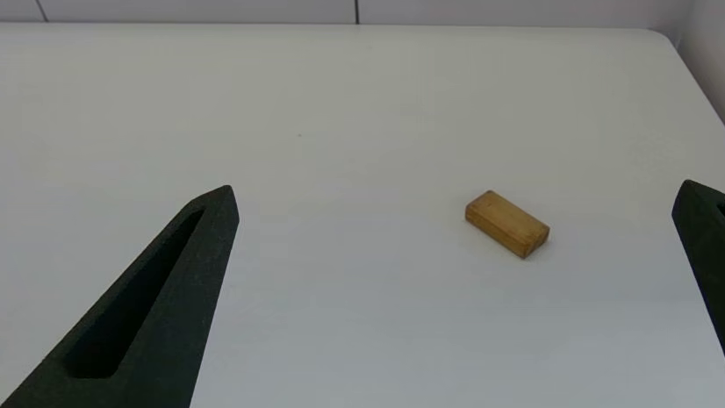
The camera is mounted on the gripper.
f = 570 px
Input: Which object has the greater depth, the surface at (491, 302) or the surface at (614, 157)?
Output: The surface at (614, 157).
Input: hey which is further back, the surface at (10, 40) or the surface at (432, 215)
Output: The surface at (10, 40).
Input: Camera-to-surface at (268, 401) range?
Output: 308 millimeters.
